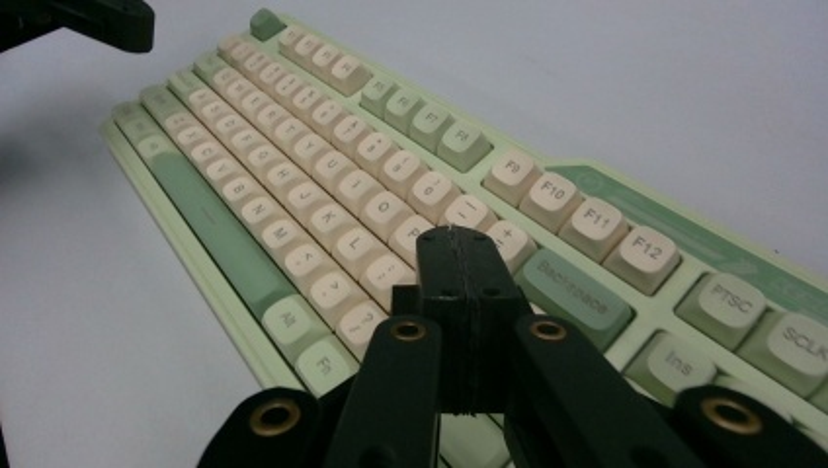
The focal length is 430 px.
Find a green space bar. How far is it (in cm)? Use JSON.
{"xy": [250, 272], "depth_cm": 16.9}
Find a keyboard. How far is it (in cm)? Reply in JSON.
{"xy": [297, 160], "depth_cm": 20.4}
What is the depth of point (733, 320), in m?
0.122
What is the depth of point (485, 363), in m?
0.079
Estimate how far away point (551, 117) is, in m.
0.237
